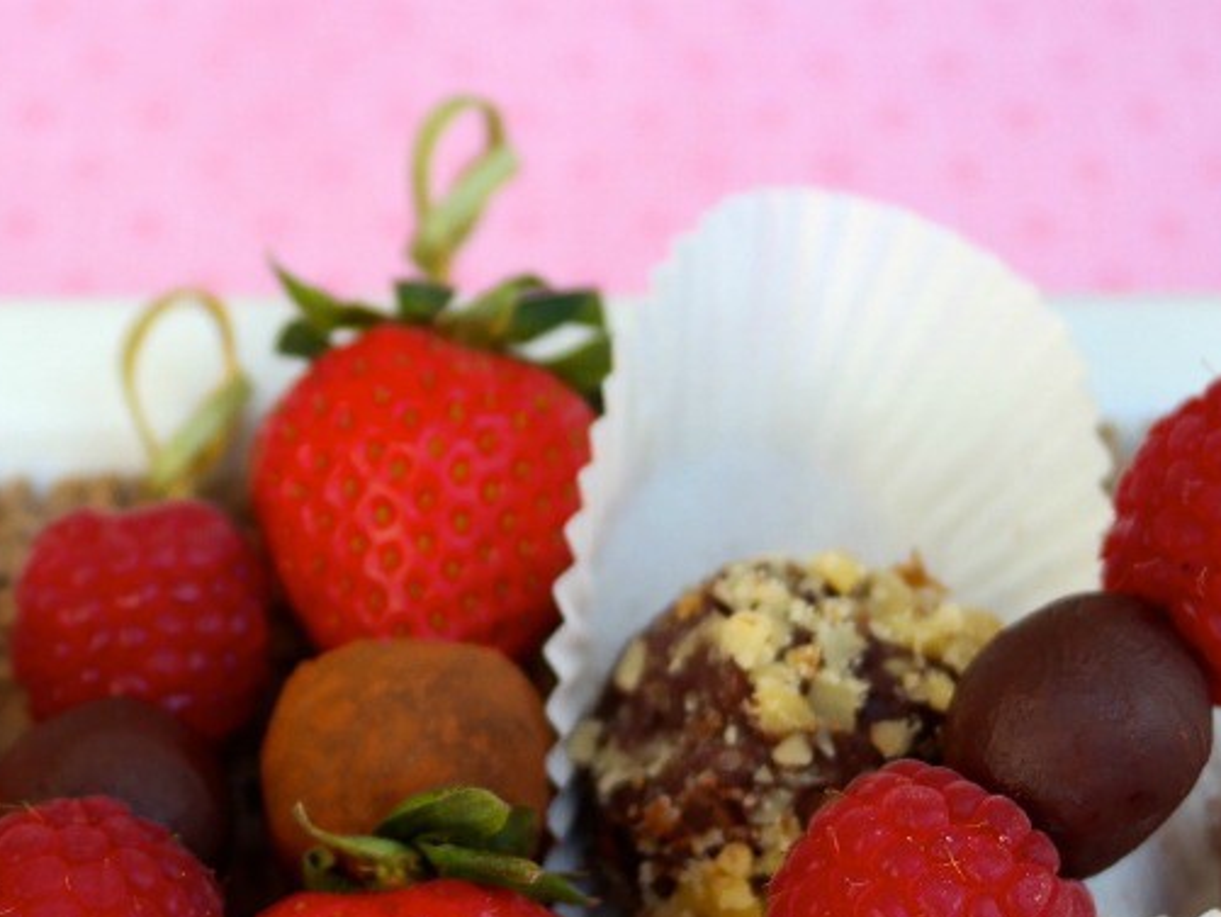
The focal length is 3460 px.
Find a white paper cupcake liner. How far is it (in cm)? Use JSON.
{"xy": [825, 446], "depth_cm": 31.3}
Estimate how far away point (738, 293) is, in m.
0.306
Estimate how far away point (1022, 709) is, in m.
0.259
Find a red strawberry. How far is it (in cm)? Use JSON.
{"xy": [429, 439], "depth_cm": 29.3}
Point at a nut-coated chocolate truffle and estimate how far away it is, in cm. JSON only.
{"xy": [757, 735], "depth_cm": 27.6}
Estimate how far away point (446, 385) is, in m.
0.296
